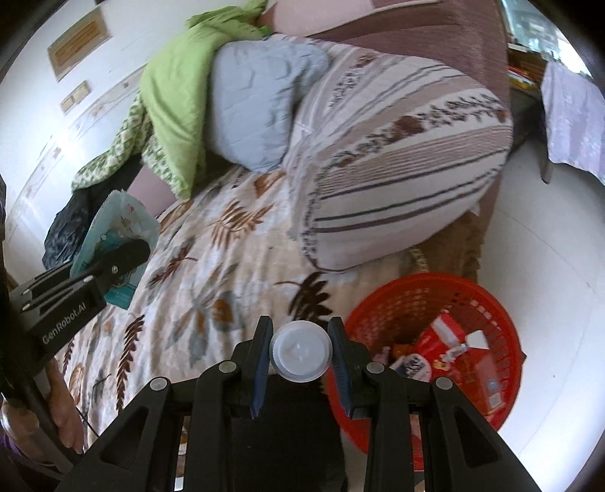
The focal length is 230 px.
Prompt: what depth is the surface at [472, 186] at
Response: 18.5 centimeters

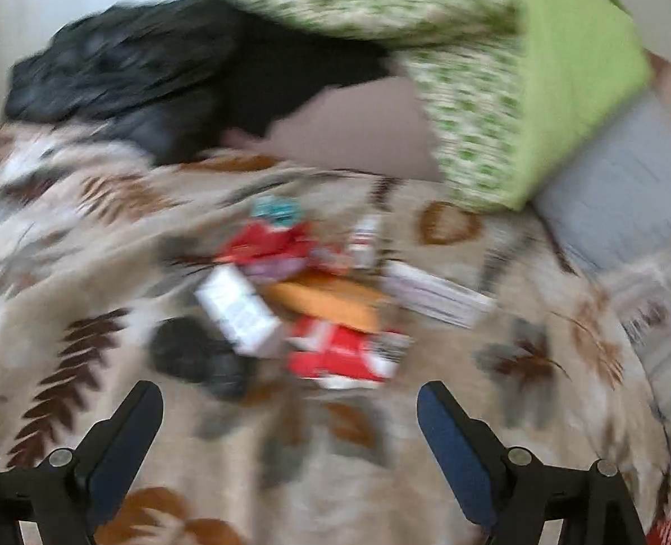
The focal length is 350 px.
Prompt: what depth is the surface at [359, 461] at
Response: 22.8 centimeters

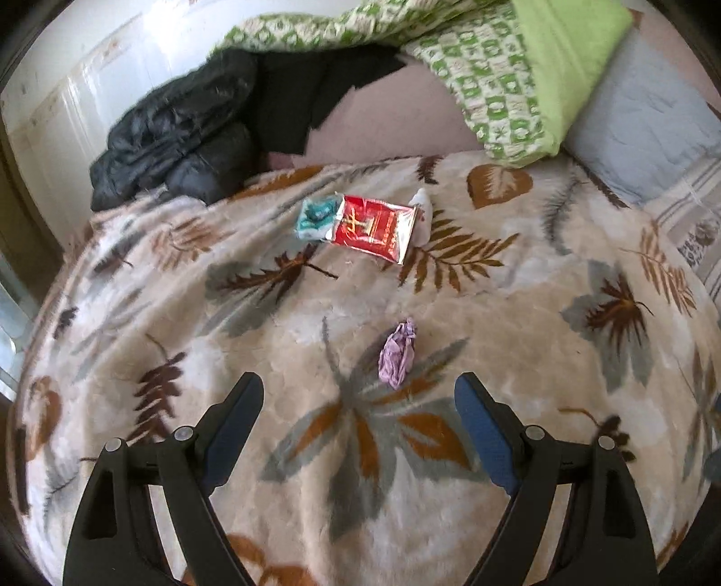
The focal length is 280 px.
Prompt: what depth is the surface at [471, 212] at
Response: 30.6 centimeters

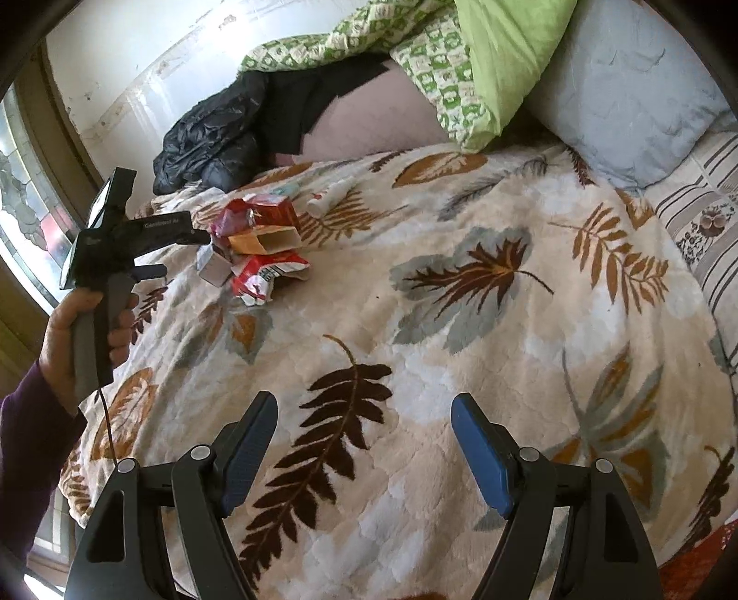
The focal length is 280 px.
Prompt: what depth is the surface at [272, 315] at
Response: 26.8 centimeters

